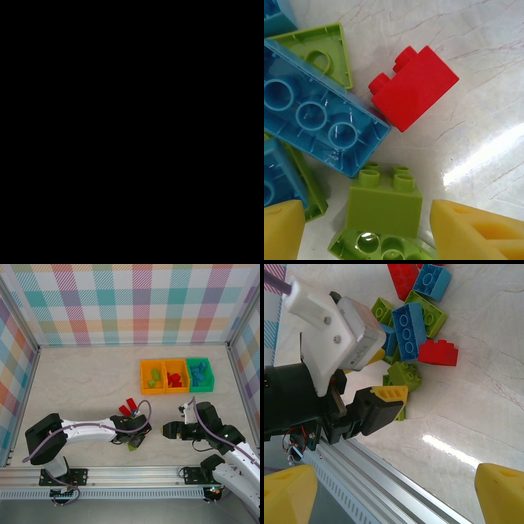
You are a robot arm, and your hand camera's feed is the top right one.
**is the red brick @ <414, 87> thinner than 1.8 cm across**
no

**what is distance of the red brick @ <414, 87> to the camera
In centimeters, please.**
8.7

